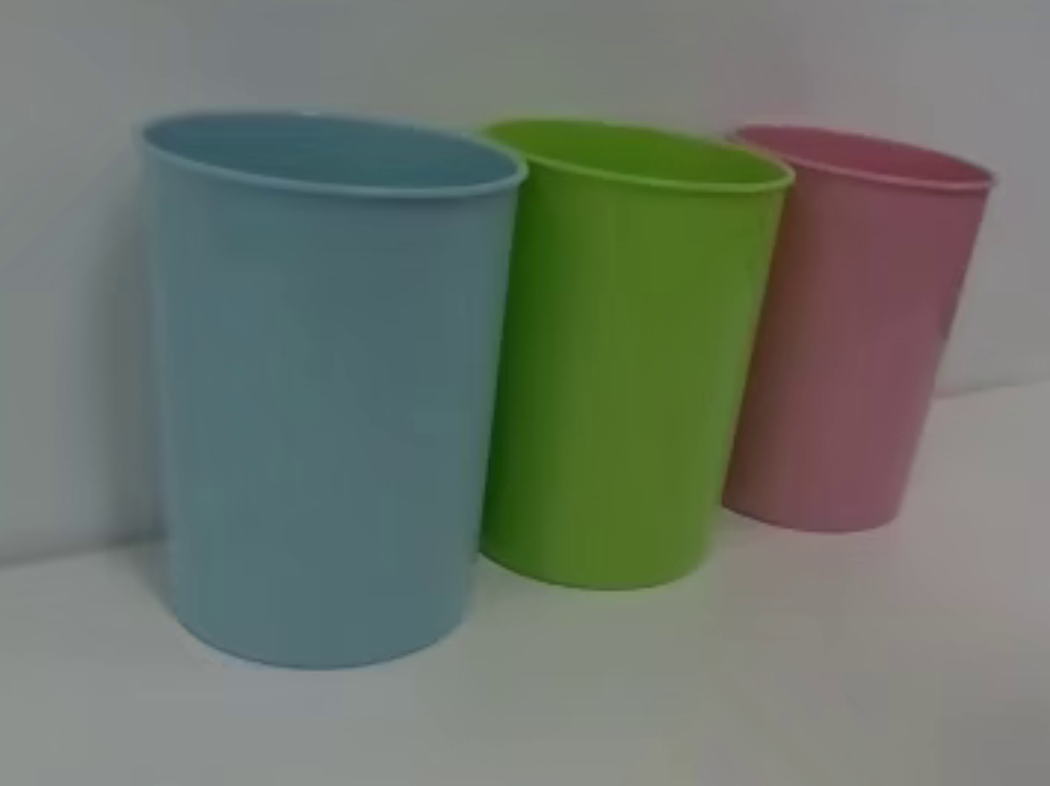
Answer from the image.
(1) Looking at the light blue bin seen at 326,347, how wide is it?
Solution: 14.5 centimeters.
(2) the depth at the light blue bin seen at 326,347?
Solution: 46.7 centimeters.
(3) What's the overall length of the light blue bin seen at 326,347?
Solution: 26.6 centimeters.
